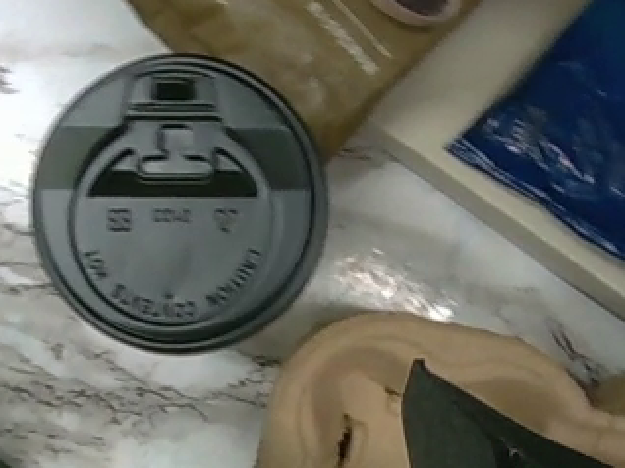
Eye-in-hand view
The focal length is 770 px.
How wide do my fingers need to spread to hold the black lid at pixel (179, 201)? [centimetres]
I'd put it at 8.6 centimeters.
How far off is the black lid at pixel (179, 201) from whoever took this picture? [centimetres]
I'd estimate 22.3 centimeters.
